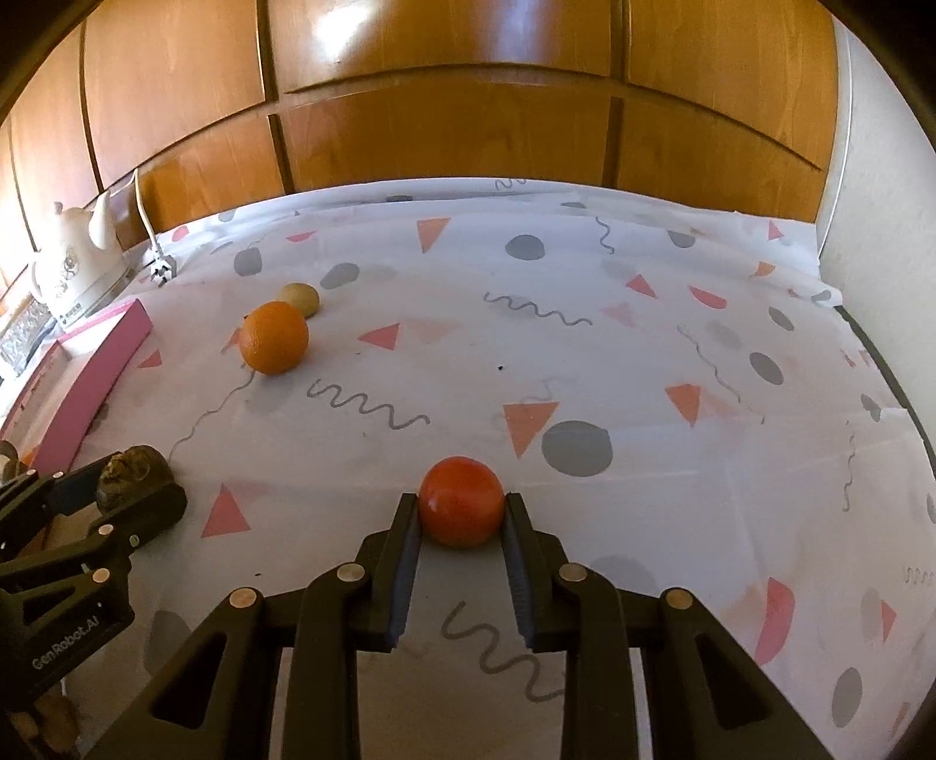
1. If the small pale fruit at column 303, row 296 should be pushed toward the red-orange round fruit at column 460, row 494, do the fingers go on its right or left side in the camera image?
Left
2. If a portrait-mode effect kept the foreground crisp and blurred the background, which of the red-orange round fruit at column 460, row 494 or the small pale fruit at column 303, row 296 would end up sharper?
The red-orange round fruit
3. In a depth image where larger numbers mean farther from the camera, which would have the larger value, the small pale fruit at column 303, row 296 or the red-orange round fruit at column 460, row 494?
The small pale fruit
